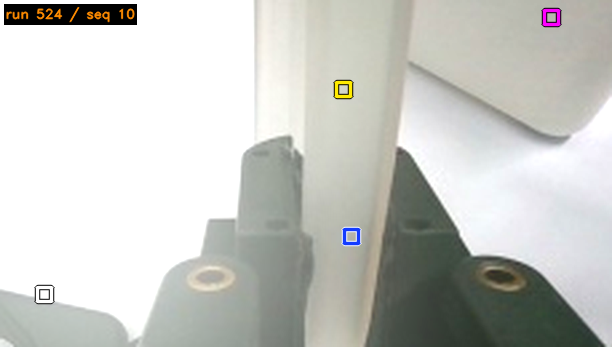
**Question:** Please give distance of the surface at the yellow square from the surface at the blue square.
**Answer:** I get 0.021 m.

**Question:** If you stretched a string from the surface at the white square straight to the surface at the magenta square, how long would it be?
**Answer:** Straight line: 0.243 m.

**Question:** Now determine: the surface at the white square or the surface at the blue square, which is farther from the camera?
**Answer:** The surface at the white square is further.

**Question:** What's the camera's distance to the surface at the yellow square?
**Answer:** Somewhere near 0.068 m.

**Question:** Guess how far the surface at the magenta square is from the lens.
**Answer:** It's 0.265 m away.

